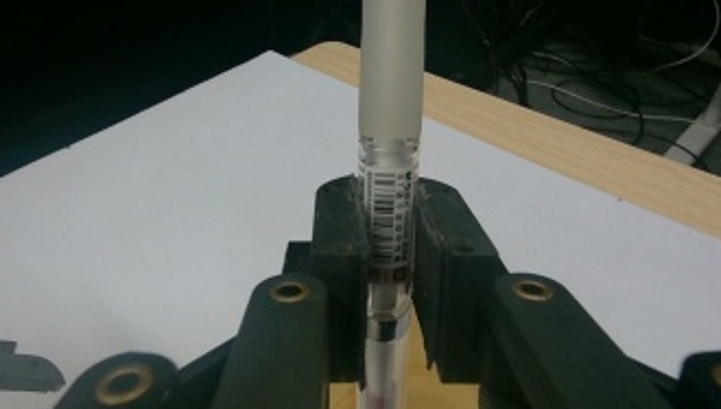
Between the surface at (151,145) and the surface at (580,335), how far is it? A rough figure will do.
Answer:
43 cm
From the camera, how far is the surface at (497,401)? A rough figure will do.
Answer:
7 cm
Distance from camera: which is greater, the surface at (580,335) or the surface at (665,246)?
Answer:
the surface at (665,246)
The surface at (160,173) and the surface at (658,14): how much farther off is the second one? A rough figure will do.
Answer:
104 cm
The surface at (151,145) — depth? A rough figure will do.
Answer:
42 cm
